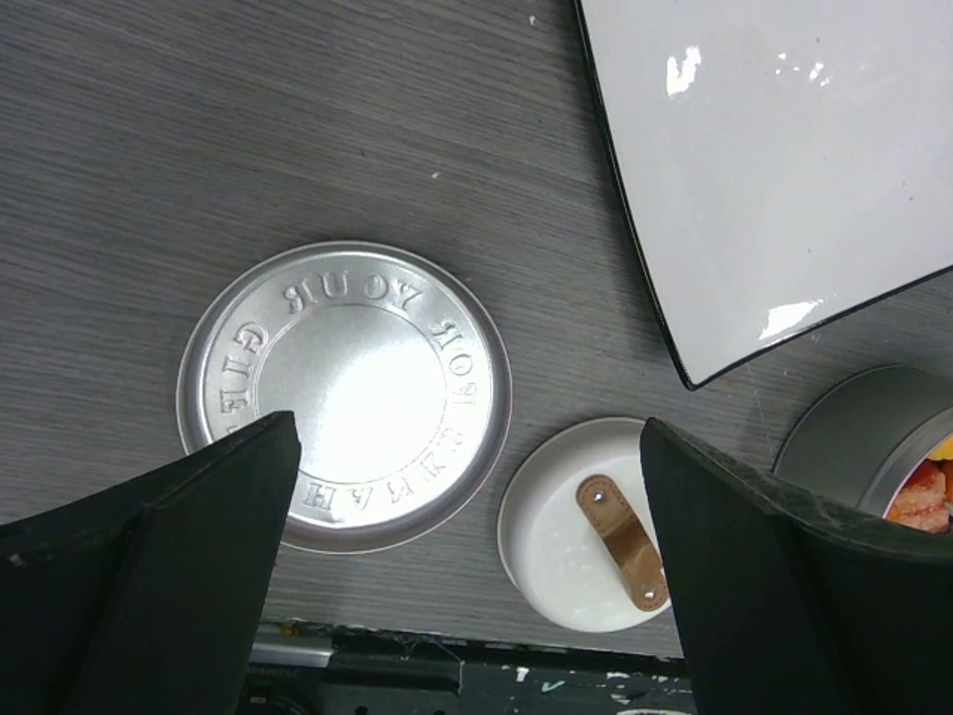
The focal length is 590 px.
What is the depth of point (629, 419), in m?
0.286
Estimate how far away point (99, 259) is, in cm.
22.3
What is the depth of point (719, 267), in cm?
26.1
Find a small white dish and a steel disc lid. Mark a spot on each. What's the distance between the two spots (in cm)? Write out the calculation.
Small white dish: at (554, 557), depth ≈ 26.9 cm
Steel disc lid: at (355, 335), depth ≈ 25.0 cm
Offset in the image plane ≈ 13.4 cm
Depth offset = 26.9 − 25.0 = 1.9 cm
Total distance = √(offset in the image plane² + depth offset²) = √(13.4² + 1.9²) = 13.5 cm
